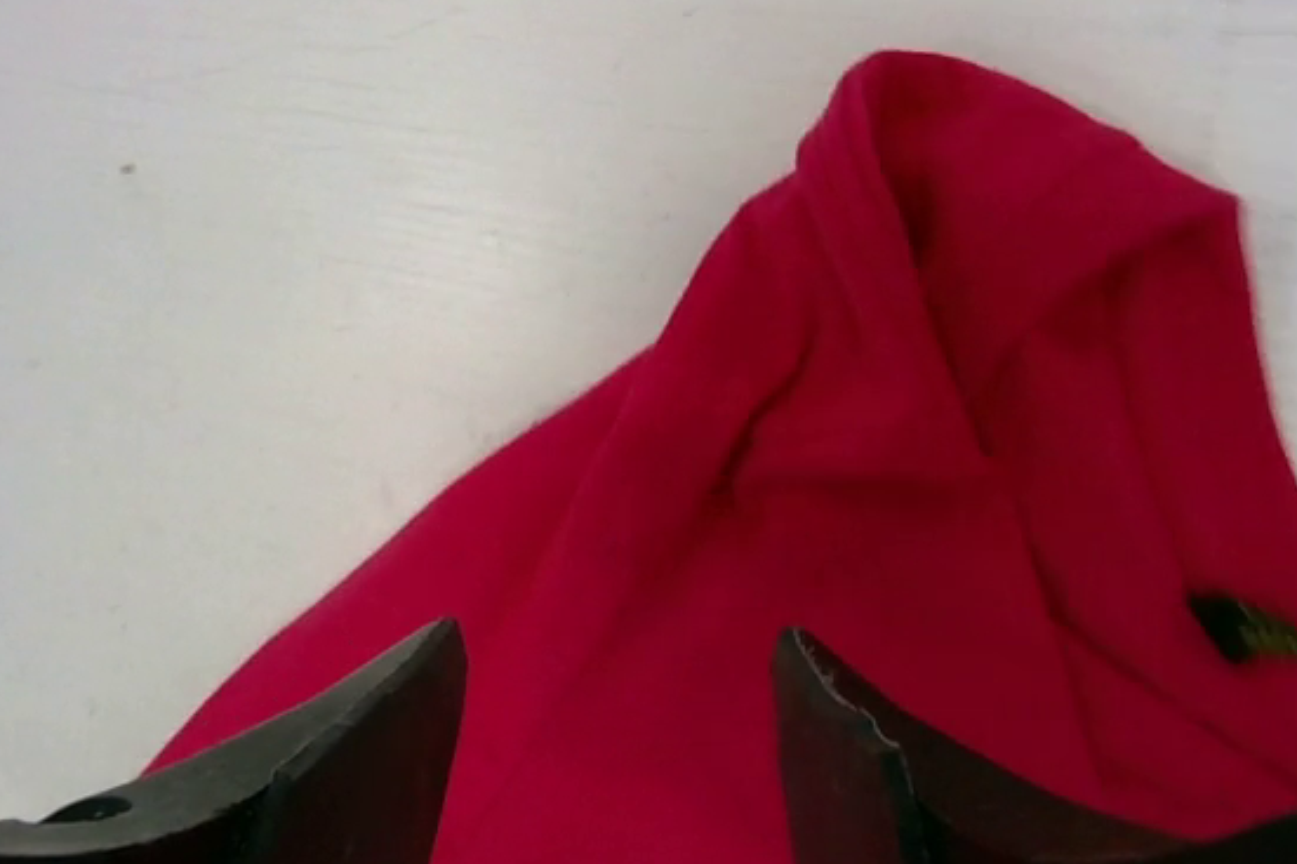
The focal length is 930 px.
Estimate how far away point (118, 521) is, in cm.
29.7
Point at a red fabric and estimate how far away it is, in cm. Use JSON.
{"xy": [945, 420], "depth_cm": 18.5}
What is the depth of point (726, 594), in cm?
21.1
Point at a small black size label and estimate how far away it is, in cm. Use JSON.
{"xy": [1244, 632], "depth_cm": 17.3}
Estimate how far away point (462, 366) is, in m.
0.235
